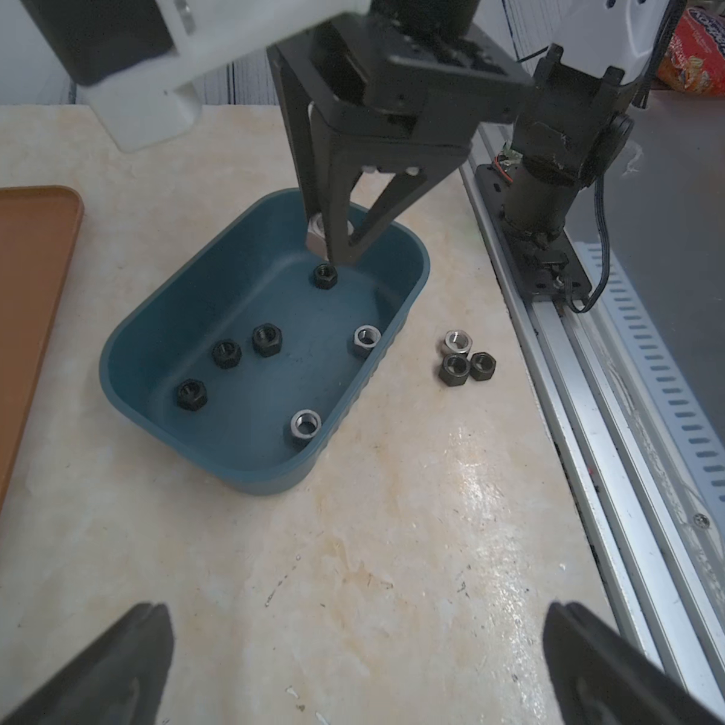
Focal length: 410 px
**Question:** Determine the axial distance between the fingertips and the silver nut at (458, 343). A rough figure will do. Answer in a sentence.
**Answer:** The along-axis distance from the fingertips to the silver nut at (458, 343) works out to 27cm.

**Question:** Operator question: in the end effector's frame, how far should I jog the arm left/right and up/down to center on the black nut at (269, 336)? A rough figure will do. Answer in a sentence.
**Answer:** To line the gripper up with the black nut at (269, 336) in its own frame, it should move 6cm left and 4cm down.

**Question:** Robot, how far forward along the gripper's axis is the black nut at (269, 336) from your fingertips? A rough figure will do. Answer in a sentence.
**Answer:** Along the tool axis, the black nut at (269, 336) sits beyond the tool tip by 27cm.

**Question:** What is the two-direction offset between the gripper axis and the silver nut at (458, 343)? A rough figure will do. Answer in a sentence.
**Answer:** To line the gripper up with the silver nut at (458, 343) in its own frame, it should move 10cm right and 4cm down.

